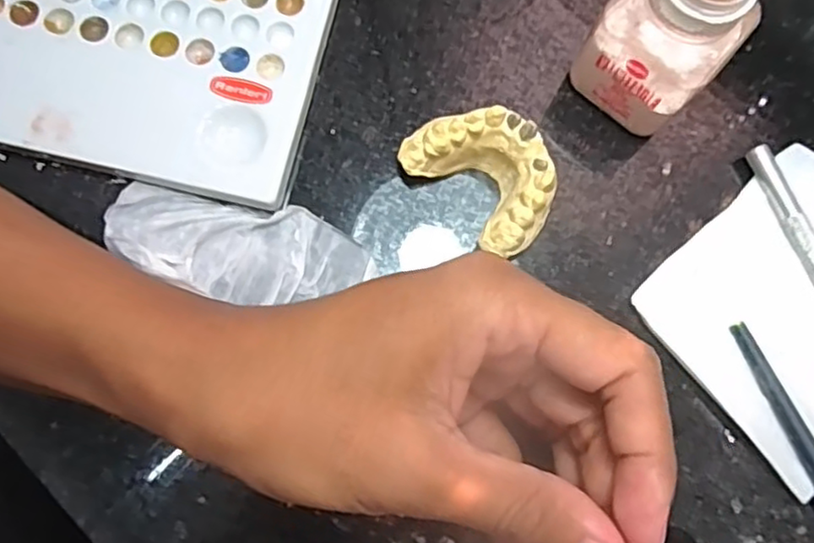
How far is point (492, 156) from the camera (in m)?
0.222
